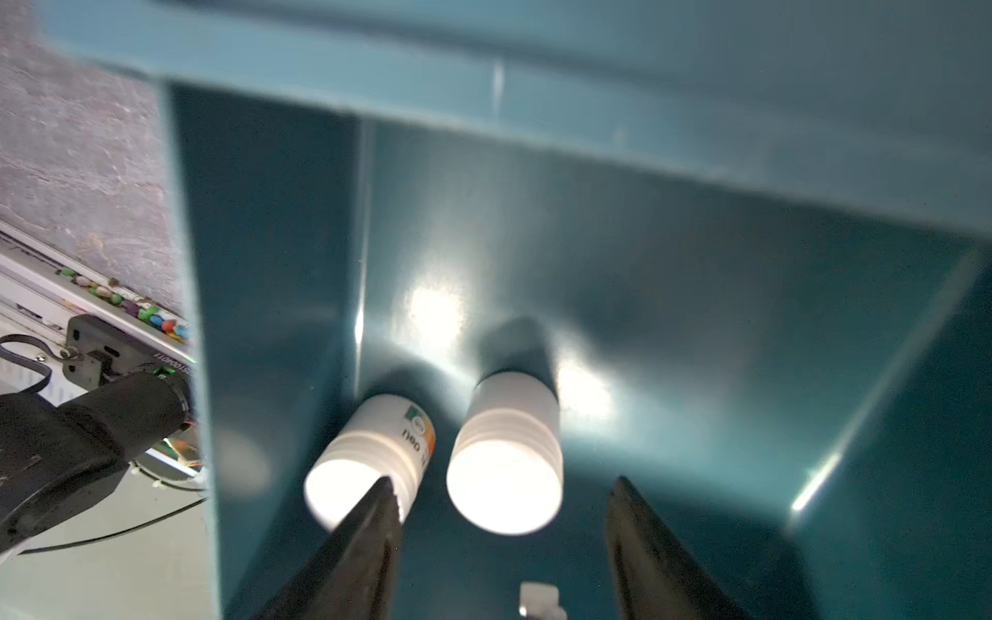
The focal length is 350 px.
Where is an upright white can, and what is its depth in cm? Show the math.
Pixel: (505, 456)
Opposite edges: (451, 453), (562, 453)
Size in the image = 562 - 451 = 111 px
True size ≈ 3.4 cm
Distance = focal length · true size / size in the image = 350 · 3.4 / 111 = 10.7 cm
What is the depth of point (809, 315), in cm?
10.8
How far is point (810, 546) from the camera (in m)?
0.124
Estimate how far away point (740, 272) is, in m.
0.106
